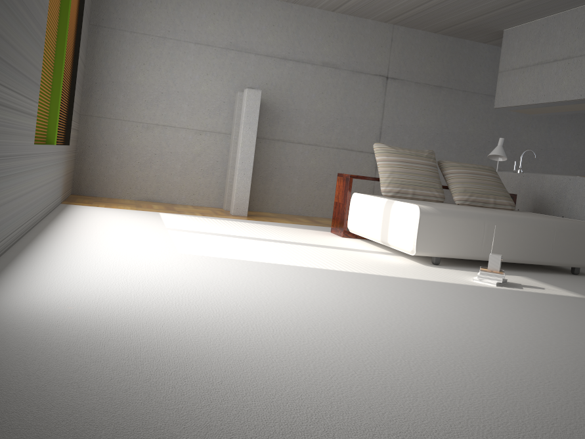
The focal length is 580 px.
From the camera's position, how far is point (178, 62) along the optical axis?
26.7 ft

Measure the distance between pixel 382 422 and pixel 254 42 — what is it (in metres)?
7.42

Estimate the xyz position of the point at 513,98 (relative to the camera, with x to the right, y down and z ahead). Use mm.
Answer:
(3183, -1731, 8178)

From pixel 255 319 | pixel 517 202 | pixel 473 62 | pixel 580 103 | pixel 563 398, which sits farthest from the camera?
pixel 473 62

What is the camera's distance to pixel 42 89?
17.5 ft

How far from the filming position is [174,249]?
444 cm

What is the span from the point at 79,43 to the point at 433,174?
5.16 m

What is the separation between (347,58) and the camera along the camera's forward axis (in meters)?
8.82

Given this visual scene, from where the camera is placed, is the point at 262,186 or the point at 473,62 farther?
the point at 473,62

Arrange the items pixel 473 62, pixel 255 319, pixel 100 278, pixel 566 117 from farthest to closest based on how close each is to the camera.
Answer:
pixel 566 117, pixel 473 62, pixel 100 278, pixel 255 319

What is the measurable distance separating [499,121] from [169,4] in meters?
5.67

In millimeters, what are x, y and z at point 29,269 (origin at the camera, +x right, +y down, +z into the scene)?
(-1436, 268, 3239)

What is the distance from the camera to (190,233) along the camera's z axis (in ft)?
17.8

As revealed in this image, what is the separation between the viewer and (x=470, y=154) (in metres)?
9.60

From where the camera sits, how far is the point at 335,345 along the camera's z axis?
8.13 ft

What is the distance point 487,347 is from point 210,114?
639 cm

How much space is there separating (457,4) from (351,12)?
1.69m

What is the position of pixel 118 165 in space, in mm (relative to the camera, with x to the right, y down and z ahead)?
(-2414, -747, 8099)

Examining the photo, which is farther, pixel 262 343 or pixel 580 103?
pixel 580 103

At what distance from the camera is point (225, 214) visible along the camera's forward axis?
766 centimetres

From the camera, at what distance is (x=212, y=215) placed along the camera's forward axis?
738 cm

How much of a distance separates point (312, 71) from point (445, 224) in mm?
4393

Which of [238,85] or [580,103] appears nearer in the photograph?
[580,103]
